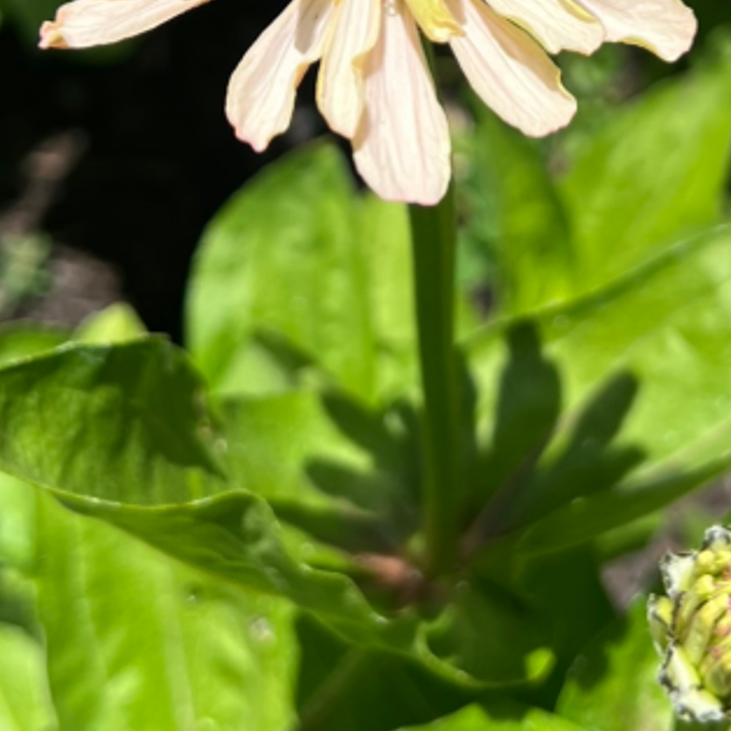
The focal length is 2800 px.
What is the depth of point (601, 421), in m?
0.309
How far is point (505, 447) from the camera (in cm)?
31.1
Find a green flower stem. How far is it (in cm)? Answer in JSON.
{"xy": [437, 377], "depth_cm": 28.2}
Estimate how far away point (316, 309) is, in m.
0.334
